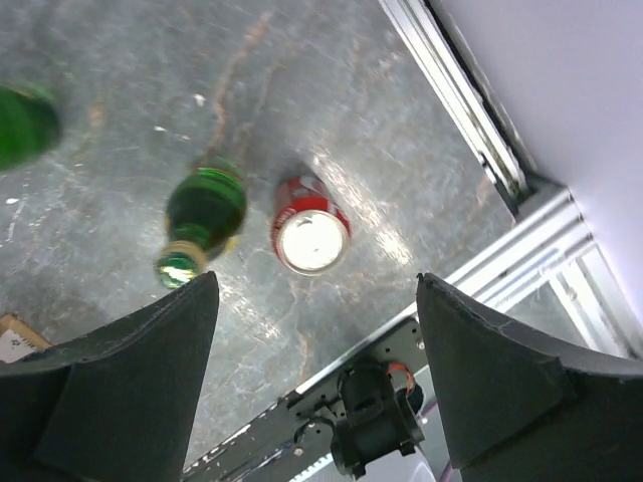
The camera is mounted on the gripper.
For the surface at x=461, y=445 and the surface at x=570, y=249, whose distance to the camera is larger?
The surface at x=570, y=249.

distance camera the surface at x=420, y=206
Roughly 0.428 meters.

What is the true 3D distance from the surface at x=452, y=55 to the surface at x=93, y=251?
Roughly 0.433 meters.

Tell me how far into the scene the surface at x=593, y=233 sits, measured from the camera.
Roughly 0.462 meters.

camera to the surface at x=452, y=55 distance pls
Roughly 0.422 meters.

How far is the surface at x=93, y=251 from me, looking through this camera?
Roughly 0.402 meters.

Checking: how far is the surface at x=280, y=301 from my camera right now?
Roughly 0.448 meters.

